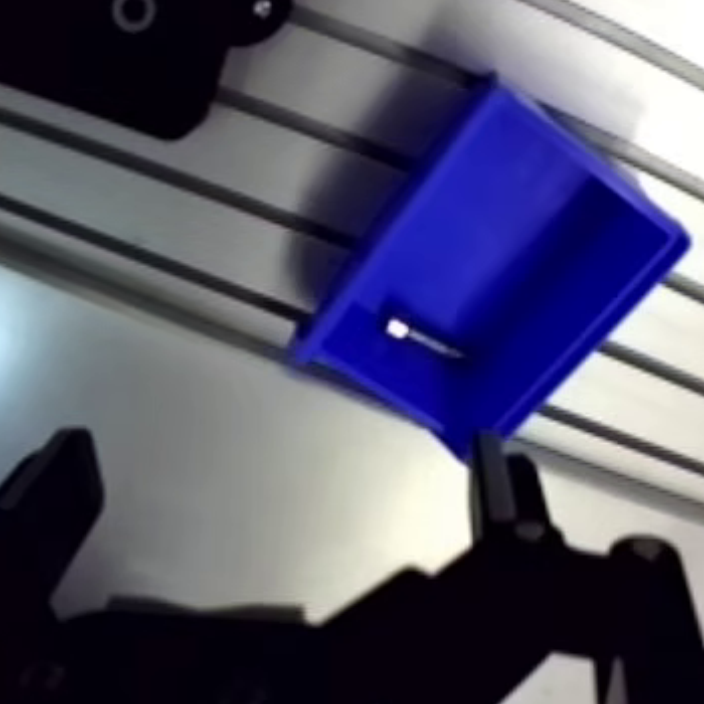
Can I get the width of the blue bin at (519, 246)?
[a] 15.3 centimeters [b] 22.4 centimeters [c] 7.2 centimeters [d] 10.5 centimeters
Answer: d
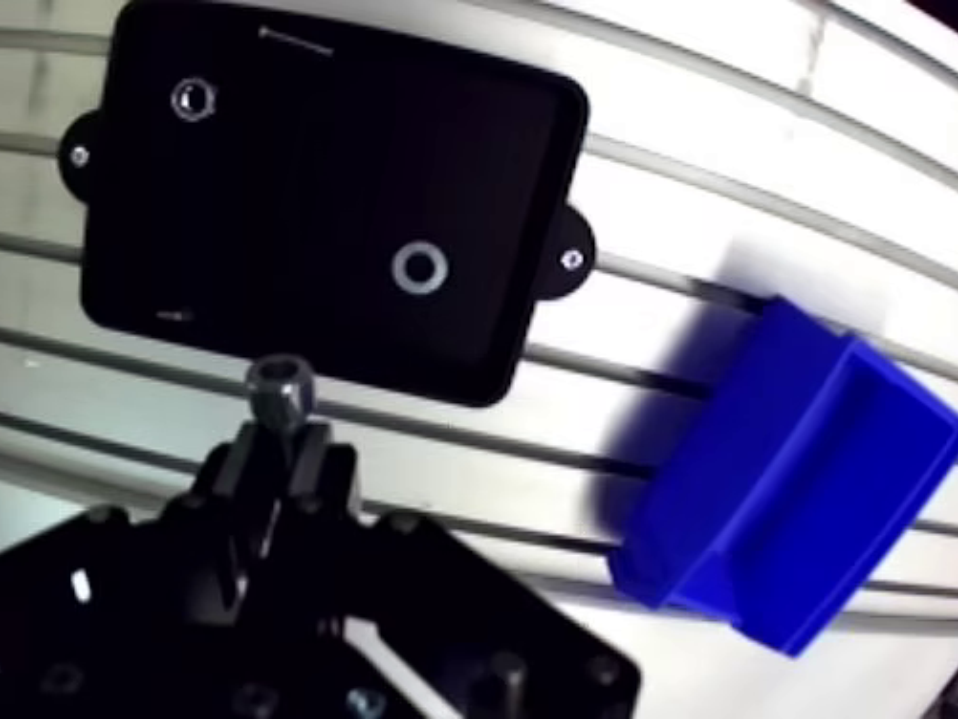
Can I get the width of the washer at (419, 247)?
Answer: 2.4 centimeters
